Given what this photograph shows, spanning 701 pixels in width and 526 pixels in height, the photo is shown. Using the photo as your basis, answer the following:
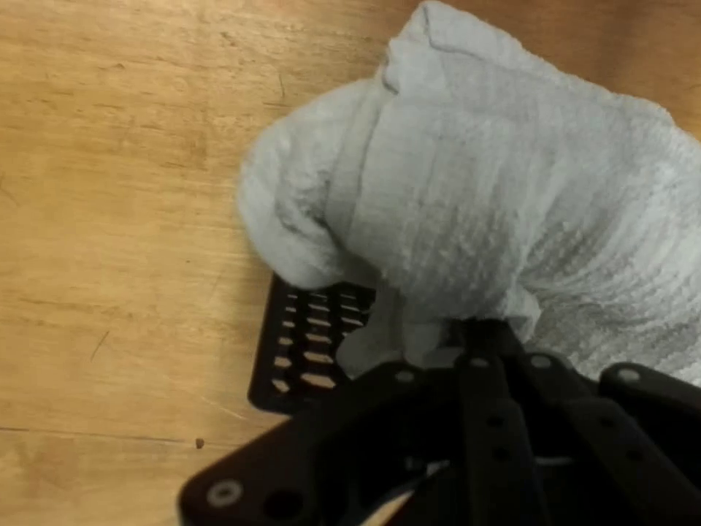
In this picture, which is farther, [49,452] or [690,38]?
[49,452]

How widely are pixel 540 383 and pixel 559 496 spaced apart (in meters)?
0.029

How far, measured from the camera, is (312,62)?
26.5 centimetres

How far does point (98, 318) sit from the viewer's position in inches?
11.24

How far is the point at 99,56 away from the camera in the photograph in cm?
25.9

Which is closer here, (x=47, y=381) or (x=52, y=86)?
(x=52, y=86)

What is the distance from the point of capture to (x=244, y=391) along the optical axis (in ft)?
0.981

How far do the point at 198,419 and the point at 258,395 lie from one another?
0.153 meters

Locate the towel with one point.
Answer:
[489, 161]

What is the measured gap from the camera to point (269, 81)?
0.266 meters

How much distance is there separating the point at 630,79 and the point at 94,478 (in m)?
0.361

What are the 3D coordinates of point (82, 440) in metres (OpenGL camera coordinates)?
(-0.144, -0.096, -0.299)

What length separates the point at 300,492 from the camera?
0.081 meters

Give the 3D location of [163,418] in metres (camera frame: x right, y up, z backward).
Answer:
(-0.101, -0.085, -0.299)

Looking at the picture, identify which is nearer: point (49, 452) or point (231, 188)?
point (231, 188)

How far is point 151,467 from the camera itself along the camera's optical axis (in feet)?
1.000

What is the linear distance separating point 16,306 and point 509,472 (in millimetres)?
280

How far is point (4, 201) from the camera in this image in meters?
0.270
